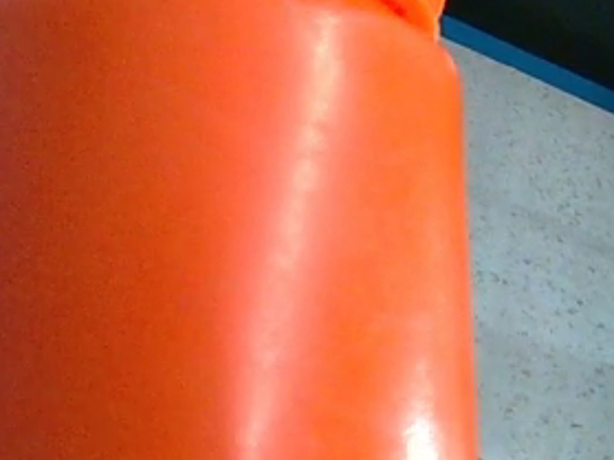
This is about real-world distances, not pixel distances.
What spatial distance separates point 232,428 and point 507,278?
433 mm

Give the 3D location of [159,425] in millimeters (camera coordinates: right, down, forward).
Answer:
(-9, 12, 51)

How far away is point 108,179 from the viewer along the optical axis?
52mm

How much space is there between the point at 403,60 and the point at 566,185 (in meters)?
0.515

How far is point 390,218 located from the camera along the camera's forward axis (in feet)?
0.202

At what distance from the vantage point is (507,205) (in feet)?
1.704

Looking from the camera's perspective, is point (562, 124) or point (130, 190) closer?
point (130, 190)

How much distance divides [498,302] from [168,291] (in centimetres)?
41.6

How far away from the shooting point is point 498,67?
643mm

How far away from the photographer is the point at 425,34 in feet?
0.222

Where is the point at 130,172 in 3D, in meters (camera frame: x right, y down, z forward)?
(-0.011, -0.004, 0.052)

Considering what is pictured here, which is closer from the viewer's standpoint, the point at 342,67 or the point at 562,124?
the point at 342,67

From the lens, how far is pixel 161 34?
5.3 cm

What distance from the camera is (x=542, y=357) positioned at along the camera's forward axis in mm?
436

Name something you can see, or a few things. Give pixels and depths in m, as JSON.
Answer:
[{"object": "bottle", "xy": [174, 329], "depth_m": 0.052}]

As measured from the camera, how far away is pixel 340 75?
0.059m
